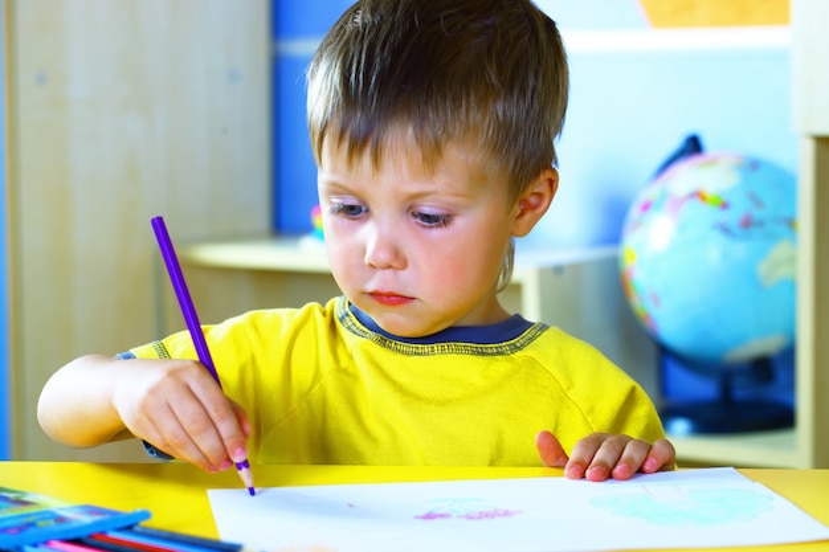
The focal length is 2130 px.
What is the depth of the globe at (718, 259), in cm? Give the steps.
Endpoints: (708, 153), (708, 362)
Actual span ~ 21.6 cm
Span in the image = 362 - 153 = 209 px
Depth = focal length * actual span / span in the image = 2130 * 21.6 / 209 = 220.1 cm
